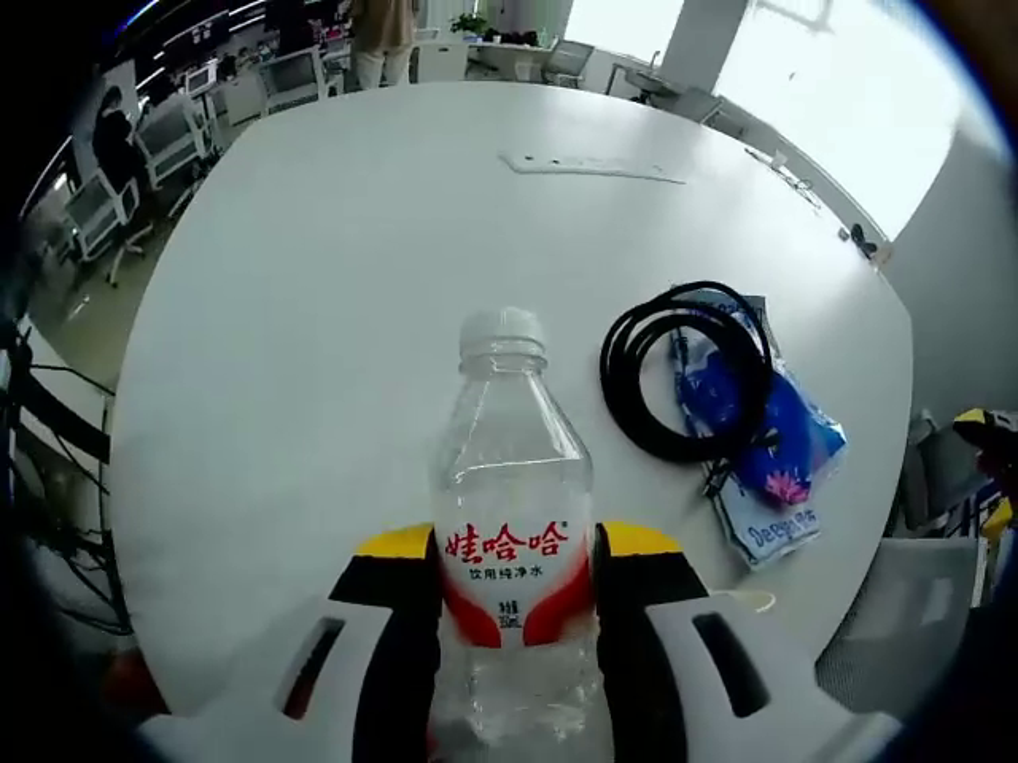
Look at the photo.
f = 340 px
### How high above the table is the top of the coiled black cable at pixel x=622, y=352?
51mm.

